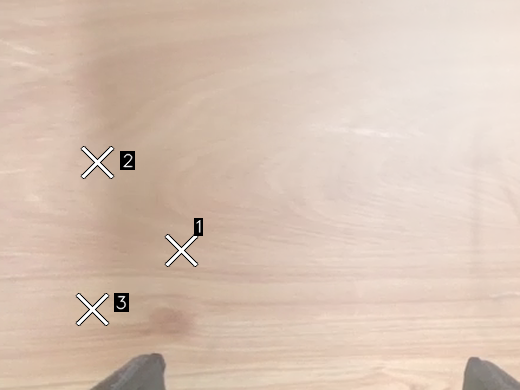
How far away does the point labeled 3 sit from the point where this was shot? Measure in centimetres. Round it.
27
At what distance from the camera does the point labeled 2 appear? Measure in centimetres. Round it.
26
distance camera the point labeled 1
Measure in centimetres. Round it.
27
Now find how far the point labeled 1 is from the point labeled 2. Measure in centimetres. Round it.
4
